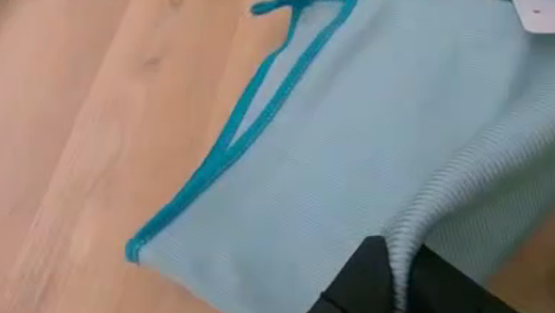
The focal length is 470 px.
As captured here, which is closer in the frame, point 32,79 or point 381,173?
point 381,173

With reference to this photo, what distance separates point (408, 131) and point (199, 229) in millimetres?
96

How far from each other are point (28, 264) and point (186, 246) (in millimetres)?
100

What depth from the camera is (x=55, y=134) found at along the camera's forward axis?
0.300 meters

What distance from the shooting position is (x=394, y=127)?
0.191 metres

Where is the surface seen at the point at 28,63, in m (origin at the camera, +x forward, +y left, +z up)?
(0.360, 0.172, 0.064)

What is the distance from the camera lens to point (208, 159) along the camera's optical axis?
0.228 metres

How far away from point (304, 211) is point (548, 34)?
126mm

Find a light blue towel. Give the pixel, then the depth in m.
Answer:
(346, 131), 0.201 m

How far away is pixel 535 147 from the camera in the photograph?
4.21 inches

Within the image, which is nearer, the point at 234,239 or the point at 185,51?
the point at 234,239

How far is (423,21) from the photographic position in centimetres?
21.7

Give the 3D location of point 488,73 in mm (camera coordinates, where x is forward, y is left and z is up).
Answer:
(185, -87, 34)

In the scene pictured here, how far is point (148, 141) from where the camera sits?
26.1cm

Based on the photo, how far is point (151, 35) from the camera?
1.032 ft

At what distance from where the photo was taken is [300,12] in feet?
0.858

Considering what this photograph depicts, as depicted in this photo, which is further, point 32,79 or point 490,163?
point 32,79

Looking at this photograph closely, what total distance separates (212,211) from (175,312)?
0.142 feet
